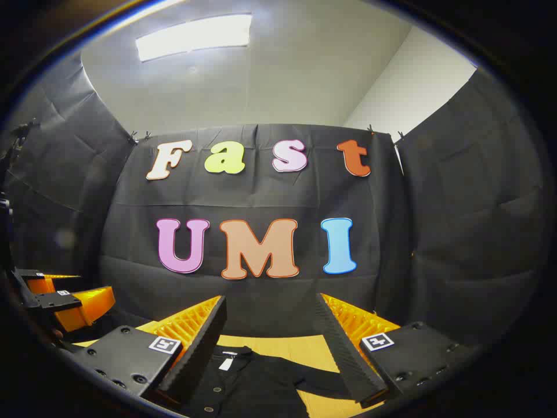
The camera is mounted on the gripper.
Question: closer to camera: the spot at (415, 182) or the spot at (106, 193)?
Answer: the spot at (106, 193)

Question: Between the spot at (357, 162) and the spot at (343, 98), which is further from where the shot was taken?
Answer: the spot at (343, 98)

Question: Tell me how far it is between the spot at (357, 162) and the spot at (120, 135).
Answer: 161.5 cm

